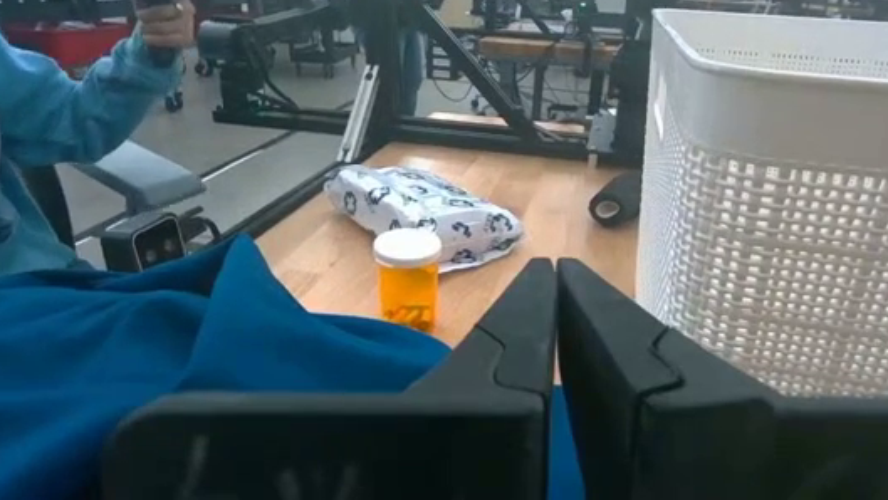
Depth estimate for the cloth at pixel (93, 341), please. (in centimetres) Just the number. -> 20.5
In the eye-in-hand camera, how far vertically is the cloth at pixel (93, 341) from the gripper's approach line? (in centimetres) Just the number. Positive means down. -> 6.7
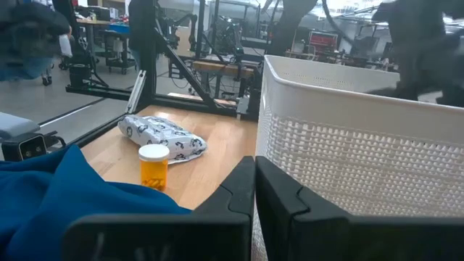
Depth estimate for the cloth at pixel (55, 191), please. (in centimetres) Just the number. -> 14.9
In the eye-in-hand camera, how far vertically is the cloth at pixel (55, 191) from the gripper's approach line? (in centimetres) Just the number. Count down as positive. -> 3.3
